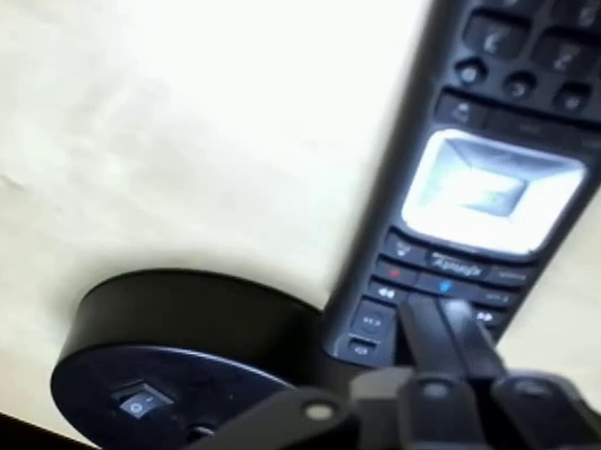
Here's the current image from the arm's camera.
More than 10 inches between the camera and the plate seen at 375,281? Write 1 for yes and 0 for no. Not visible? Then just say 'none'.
none
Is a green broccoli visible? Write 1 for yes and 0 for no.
0
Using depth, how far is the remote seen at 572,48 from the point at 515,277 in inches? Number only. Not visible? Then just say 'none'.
2.7
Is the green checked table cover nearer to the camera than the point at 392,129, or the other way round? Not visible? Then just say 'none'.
none
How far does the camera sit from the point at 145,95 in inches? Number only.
8.6
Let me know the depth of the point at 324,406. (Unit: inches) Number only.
4.7
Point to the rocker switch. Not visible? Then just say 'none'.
142,404
